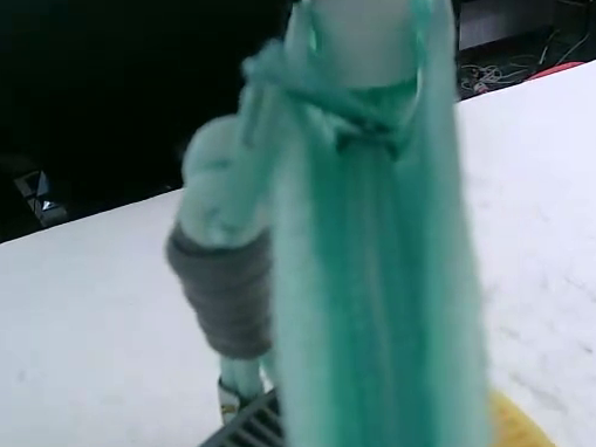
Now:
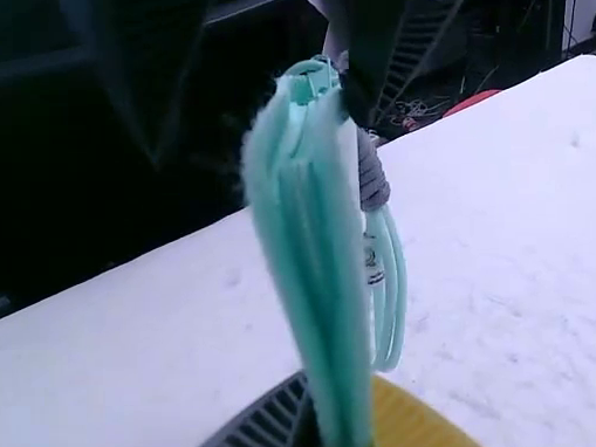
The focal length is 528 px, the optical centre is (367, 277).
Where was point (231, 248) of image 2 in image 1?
hidden
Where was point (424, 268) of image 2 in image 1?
[496, 236]
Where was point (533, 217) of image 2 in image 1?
out of view
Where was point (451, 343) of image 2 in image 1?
[518, 321]
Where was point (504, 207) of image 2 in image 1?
[592, 182]
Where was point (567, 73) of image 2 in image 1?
out of view
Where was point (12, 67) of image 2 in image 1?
out of view
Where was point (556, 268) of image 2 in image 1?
out of view
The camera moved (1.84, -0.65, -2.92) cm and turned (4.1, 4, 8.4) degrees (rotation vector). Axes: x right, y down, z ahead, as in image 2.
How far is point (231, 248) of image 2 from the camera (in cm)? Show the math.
Match in image 1: hidden, so can't triangulate
Depth: about 49.2 cm
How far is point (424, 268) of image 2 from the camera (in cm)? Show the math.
Match in image 1: (496, 236)
Lens distortion: small
Corrected for the turn = (496, 236) rotated by (-4.1, -4, -8.4) degrees = (453, 259)
Shift in x = 453 - 424 = 29 px
Pixels from centre = 453 - 367 = 86 px
Depth = (focal length * move right - pixels from centre * move ahead) / shift = (528 * 1.84 - 86 * (-2.92)) / 29 = (971.52 - (-251.12)) / 29 = 1222.64 / 29 = 42.2 cm
